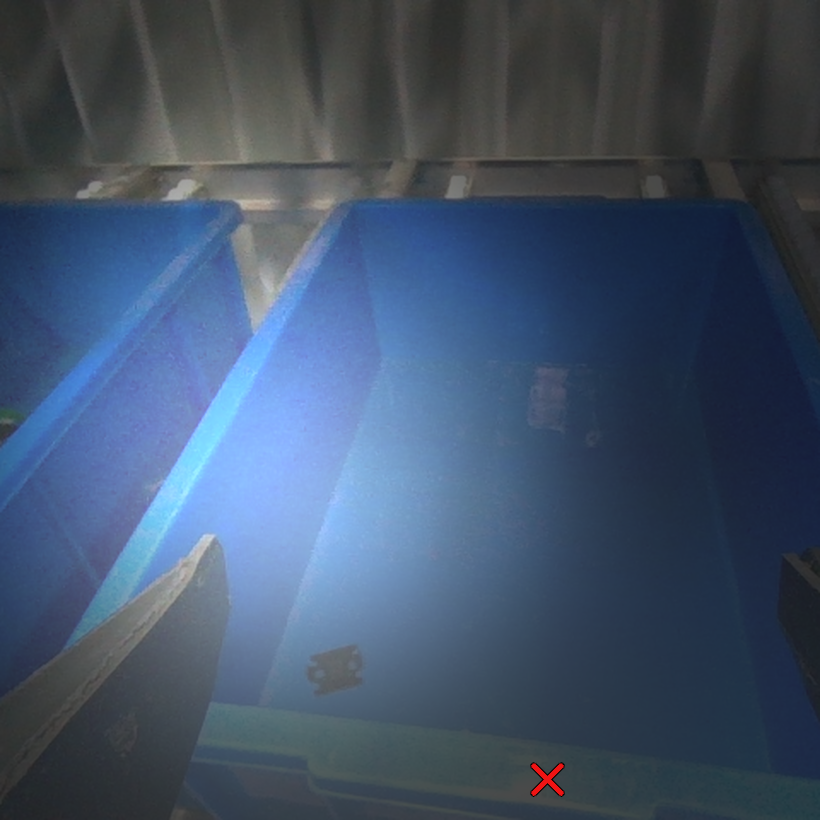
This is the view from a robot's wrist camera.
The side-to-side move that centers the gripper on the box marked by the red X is 2.6 cm right.
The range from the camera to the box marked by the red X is 22.5 cm.
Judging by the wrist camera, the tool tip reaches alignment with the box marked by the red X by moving down.
